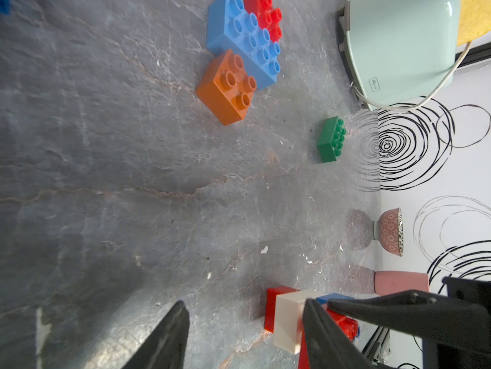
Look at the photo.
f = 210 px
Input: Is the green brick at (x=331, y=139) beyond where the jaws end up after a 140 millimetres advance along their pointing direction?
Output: Yes
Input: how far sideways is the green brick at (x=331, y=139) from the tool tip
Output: Right 121 millimetres
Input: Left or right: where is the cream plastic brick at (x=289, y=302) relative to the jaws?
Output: Right
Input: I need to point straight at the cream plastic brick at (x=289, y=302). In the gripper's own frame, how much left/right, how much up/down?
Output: Right 34 millimetres / down 54 millimetres
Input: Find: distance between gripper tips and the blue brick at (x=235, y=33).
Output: Roughly 156 millimetres
